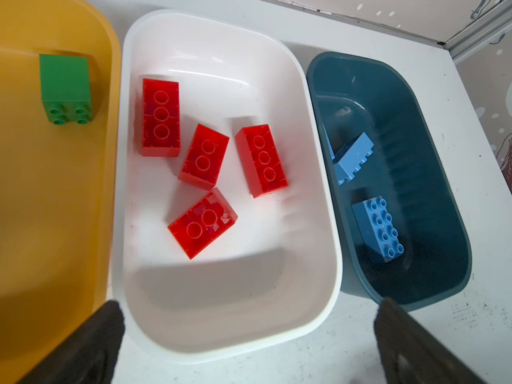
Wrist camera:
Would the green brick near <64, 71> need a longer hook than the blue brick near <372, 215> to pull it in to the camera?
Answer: no
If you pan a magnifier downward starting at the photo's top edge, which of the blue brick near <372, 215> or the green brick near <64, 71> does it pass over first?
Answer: the green brick
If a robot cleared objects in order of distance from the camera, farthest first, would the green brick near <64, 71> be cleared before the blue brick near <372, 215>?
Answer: no
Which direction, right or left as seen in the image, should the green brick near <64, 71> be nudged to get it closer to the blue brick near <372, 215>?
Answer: right
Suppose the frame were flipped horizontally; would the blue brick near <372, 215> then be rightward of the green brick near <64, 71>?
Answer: no
